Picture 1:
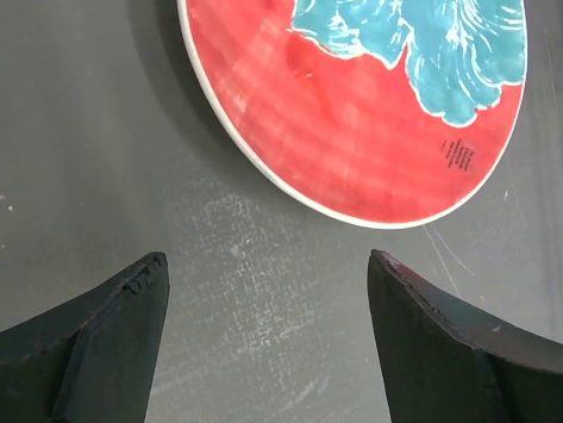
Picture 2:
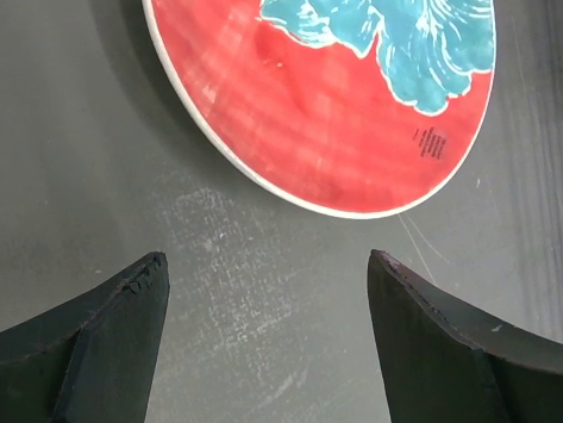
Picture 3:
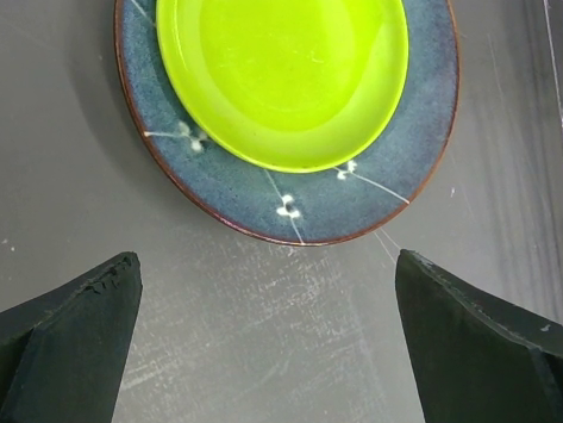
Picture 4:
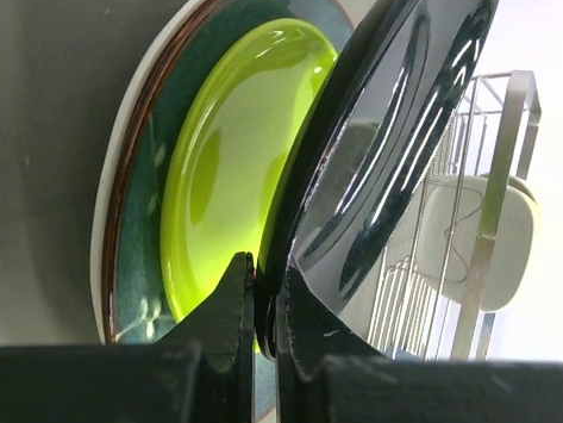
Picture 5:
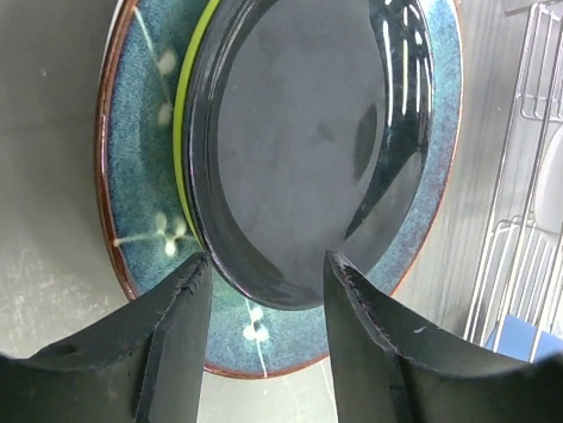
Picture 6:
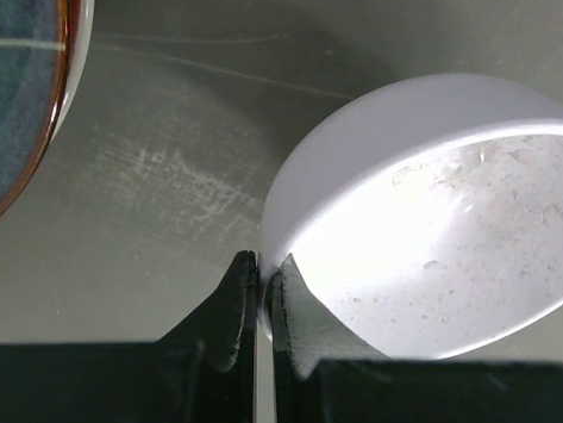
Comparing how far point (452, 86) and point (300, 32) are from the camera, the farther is point (300, 32).
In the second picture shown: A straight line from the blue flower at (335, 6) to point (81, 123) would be 14.3 cm long.
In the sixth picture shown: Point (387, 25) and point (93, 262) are 15.7 cm apart.
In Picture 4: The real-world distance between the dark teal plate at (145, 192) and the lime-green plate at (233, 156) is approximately 5.6 cm.
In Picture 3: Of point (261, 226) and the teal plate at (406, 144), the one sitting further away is the teal plate at (406, 144).
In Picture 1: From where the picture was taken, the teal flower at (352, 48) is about 24.3 cm away.
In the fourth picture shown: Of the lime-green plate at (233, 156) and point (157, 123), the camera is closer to point (157, 123).
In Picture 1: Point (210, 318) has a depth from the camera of 21.7 cm.
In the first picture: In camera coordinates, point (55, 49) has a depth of 18.3 cm.
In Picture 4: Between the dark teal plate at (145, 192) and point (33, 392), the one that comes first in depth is point (33, 392).
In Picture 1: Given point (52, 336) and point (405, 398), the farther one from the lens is point (405, 398).
